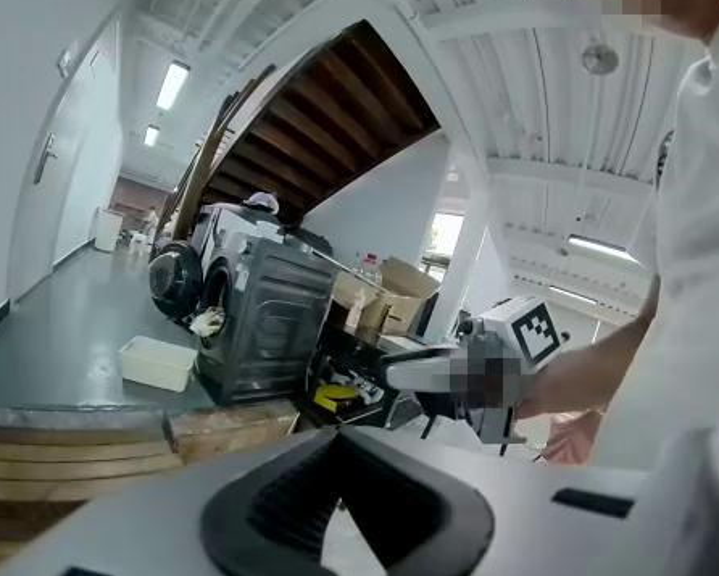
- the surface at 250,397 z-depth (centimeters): 111.4
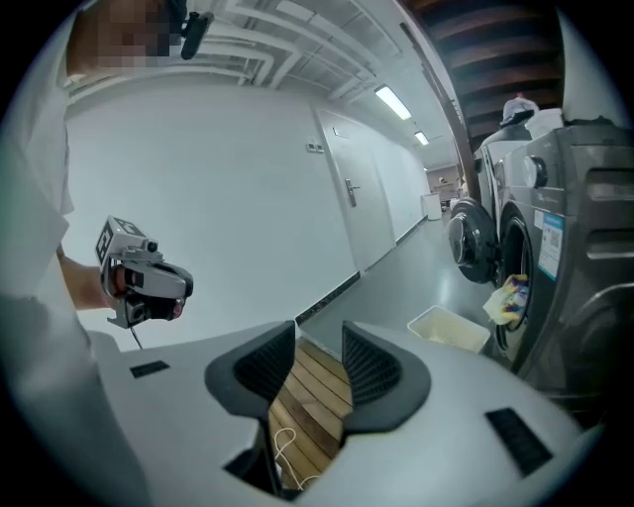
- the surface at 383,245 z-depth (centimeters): 209.8
